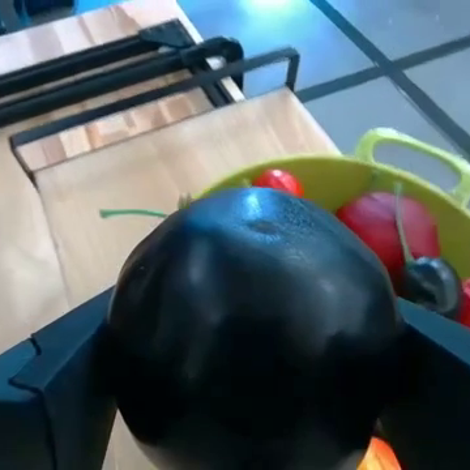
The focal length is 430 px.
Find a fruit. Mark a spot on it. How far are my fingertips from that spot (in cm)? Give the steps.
Where the fingertips would meet: at (248, 305), depth ≈ 10.9 cm
Fruit: at (255, 328), depth ≈ 7.0 cm
Ahead = object depth − fingertip depth = 7.0 − 10.9 = -3.9 cm
Right of the fingertips ≈ -0.3 cm
Down from the fingertips ≈ -0.3 cm
Total distance = √(ahead² + right² + down²) = √((-3.9)² + (-0.3)² + (-0.3)²) = 3.9 cm
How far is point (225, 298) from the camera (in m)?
0.07
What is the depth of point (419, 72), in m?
1.84
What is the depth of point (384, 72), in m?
1.85
